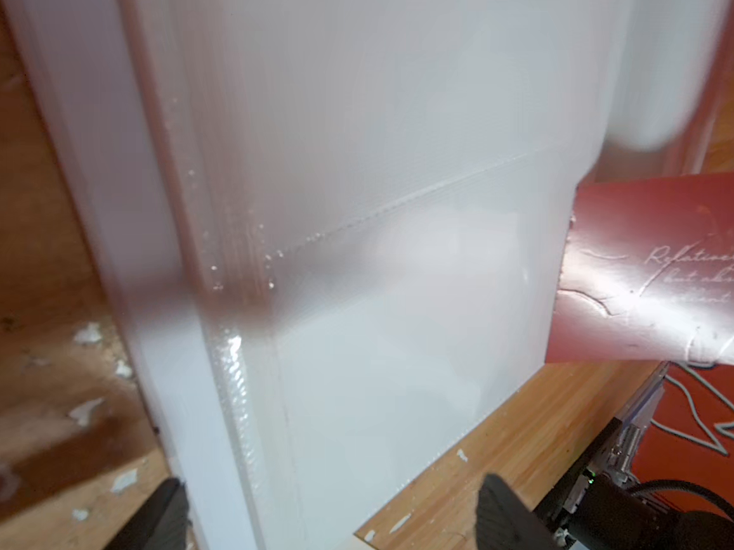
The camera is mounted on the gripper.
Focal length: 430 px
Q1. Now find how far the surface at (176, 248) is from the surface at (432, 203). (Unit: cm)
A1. ~6.8 centimetres

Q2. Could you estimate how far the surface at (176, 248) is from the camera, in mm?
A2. ~85 millimetres

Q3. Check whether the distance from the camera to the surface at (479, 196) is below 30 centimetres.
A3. yes

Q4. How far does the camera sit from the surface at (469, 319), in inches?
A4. ~6.4 inches

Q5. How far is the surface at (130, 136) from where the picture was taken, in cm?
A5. ~7.2 centimetres

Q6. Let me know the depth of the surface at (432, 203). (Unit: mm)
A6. ~119 millimetres

